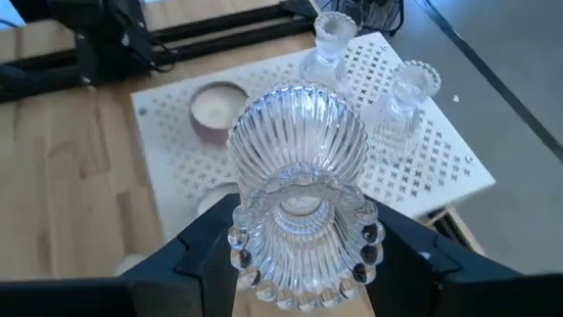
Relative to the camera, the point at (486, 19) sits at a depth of 82.6 inches.
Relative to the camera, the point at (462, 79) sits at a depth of 72.2 inches.
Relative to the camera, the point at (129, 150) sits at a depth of 19.5 inches.
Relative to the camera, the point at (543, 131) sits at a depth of 66.2 inches.
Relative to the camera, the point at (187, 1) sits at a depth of 26.2 inches.
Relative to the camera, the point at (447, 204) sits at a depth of 12.7 inches.
